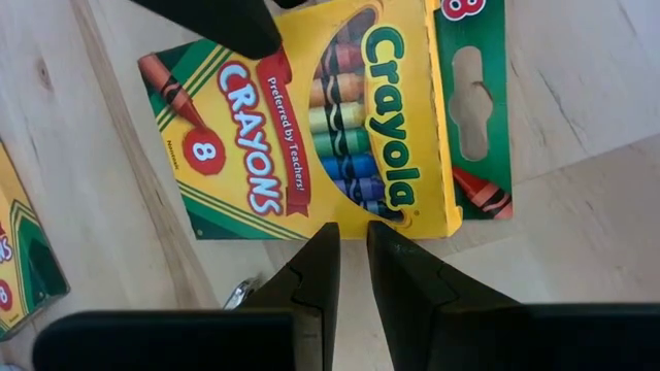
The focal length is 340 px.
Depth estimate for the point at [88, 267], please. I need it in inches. 6.6
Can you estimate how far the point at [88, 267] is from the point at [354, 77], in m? 0.165
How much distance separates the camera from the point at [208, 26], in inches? 2.8
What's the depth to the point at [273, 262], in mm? 128
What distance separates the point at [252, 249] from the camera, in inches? 5.2
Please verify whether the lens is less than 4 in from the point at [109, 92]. no
